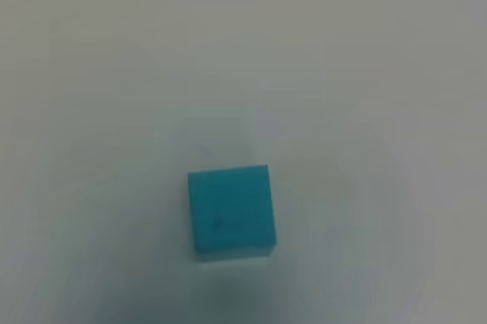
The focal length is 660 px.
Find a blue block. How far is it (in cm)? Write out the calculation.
Pixel: (232, 211)
Endpoints: (228, 170), (236, 257)
Span in the image = √((236 − 228)² + (257 − 170)²) = 87 px
Real span ≈ 4.4 cm
Distance from the camera = focal length × real span ÷ span in the image = 660 × 4.4 ÷ 87 = 33.4 cm
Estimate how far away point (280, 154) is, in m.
0.355
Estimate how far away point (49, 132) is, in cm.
35.9
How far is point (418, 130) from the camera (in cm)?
35.5
